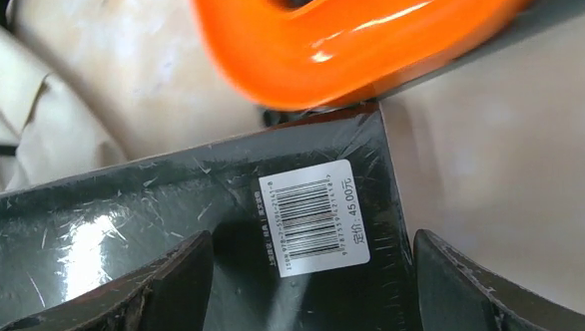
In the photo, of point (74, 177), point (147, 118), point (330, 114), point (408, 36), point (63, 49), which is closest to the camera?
point (408, 36)

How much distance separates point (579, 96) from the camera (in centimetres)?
11.9

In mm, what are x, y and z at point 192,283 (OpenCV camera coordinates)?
(-28, 33, 121)

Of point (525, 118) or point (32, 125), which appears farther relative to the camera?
point (32, 125)

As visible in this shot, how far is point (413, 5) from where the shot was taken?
0.122 m

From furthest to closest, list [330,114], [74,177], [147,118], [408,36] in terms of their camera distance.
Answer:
[147,118] → [74,177] → [330,114] → [408,36]

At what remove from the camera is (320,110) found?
14.9 centimetres

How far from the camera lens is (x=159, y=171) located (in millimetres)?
158

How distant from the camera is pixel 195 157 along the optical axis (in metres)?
0.155

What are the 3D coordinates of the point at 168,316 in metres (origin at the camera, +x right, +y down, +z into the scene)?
(-0.029, 0.036, 0.104)

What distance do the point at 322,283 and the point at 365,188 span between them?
0.115 ft

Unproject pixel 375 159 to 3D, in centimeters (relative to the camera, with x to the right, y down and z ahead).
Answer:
(2.8, -0.2, 14.1)

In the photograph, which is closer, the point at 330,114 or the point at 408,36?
the point at 408,36

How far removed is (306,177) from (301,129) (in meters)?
0.017

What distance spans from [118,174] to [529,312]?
0.458ft

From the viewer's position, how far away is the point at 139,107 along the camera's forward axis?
0.249 meters

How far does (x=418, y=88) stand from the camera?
14.8cm

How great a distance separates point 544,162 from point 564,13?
43 millimetres

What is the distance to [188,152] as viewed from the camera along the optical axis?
0.512 feet

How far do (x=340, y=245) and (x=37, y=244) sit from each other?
0.383 ft

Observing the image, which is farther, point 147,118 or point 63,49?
point 63,49

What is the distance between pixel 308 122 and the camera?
14.7 cm

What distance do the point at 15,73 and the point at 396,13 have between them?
278 mm
